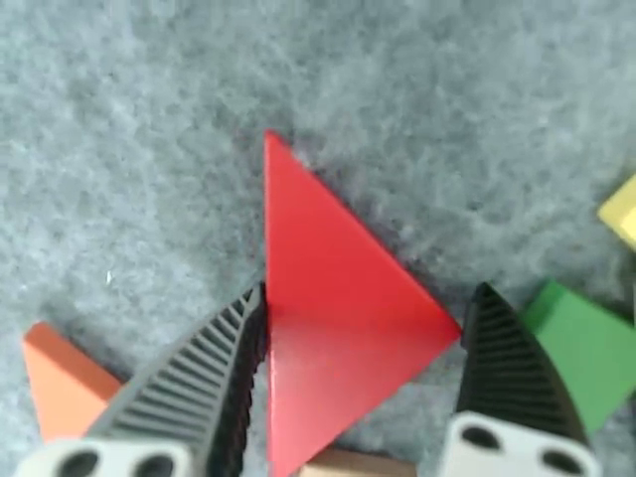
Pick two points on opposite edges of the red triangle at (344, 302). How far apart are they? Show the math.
True size ≈ 4.1 cm
Endpoints: (268, 304), (434, 301)
Size in pixels = √((434 - 268)² + (304 - 301)²) = 166 px
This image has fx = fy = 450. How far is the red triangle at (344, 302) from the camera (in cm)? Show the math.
Distance = focal length × true size / size in pixels = 450 × 4.1 / 166 = 11.1 cm
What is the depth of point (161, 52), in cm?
9.7
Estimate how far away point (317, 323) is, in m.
0.11
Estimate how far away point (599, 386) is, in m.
0.12
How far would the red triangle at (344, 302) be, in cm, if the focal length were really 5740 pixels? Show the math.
Distance = focal length × true size / size in pixels = 5740 × 4.1 / 166 = 141.8 cm
